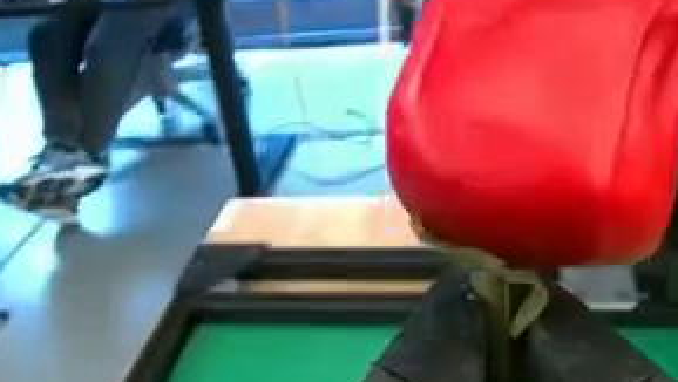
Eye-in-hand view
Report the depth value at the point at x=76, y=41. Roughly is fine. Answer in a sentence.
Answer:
The point at x=76, y=41 sits about 215 centimeters away.
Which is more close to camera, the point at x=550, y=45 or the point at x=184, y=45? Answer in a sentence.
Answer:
The point at x=550, y=45 is the nearer one.
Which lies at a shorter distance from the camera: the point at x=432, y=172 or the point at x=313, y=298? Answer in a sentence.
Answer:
The point at x=432, y=172 is nearer the lens.
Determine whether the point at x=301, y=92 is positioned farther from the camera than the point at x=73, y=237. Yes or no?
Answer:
Yes.
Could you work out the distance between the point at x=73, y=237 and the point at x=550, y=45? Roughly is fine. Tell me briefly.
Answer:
215 centimeters or so.
